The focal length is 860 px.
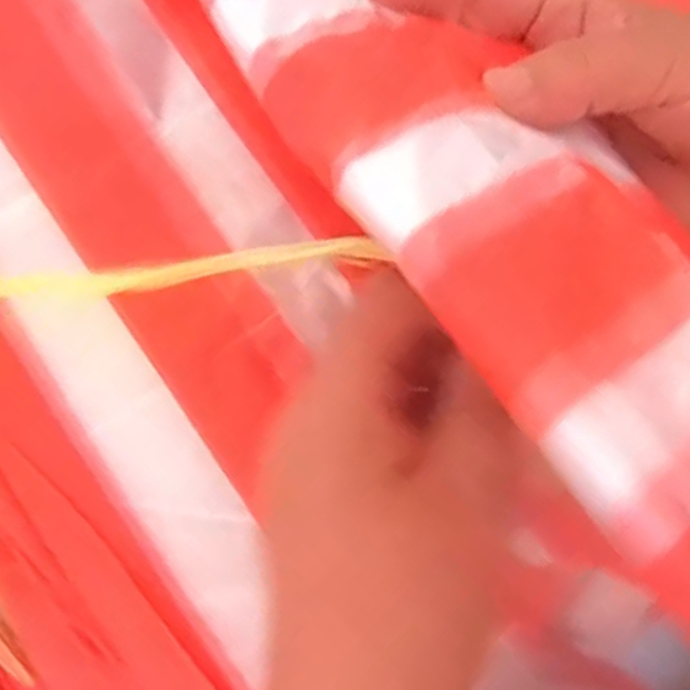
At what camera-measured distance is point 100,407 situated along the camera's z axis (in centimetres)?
31.0

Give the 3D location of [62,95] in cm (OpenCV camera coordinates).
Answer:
(-10.6, -9.4, 32.3)

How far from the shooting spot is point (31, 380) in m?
0.308

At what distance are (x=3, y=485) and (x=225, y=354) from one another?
0.284 feet

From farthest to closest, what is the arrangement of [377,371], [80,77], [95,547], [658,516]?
[80,77], [95,547], [377,371], [658,516]

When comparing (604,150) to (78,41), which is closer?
(604,150)

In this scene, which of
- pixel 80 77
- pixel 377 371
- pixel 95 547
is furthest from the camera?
pixel 80 77

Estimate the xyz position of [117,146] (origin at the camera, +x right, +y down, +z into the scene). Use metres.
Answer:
(-0.087, -0.076, 0.327)

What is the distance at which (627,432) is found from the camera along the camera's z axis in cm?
17.8

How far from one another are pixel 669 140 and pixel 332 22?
0.103 meters

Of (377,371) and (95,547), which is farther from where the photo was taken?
(95,547)

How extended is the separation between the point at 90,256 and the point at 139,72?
75 millimetres

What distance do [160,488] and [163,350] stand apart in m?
0.048

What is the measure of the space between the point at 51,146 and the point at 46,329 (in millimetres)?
70

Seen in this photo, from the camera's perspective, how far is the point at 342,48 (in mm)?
230

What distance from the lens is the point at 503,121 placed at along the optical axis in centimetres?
21.8

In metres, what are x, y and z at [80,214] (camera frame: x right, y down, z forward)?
(-0.098, -0.049, 0.322)

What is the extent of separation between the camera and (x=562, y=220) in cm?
19.8

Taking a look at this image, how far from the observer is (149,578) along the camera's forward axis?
0.294 meters

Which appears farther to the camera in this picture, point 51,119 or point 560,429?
point 51,119

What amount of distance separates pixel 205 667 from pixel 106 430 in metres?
0.086

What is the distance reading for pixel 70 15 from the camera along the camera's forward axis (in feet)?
1.052

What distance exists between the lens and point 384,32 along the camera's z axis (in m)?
0.234
